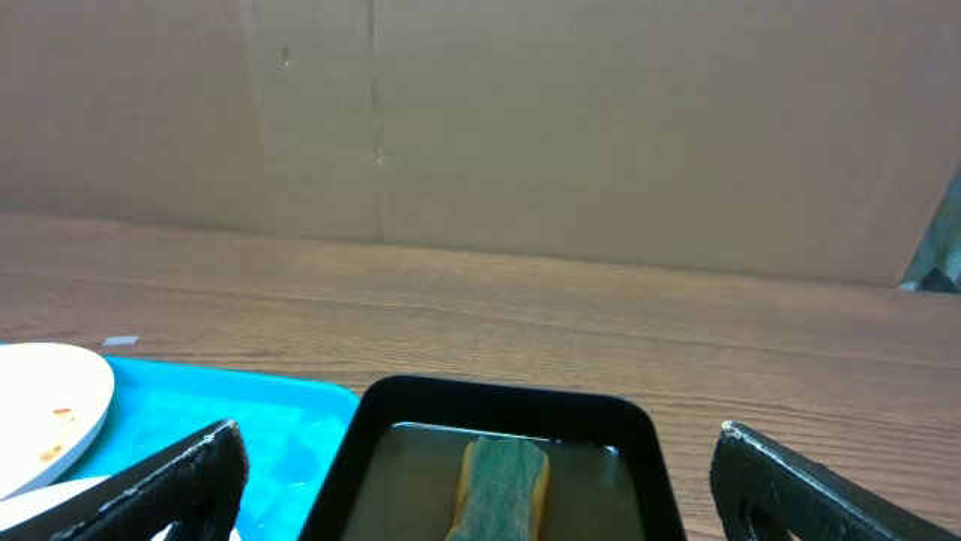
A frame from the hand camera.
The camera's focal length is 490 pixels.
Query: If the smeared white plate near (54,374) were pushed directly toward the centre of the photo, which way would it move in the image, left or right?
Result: right
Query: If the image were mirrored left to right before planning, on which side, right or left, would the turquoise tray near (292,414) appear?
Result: right
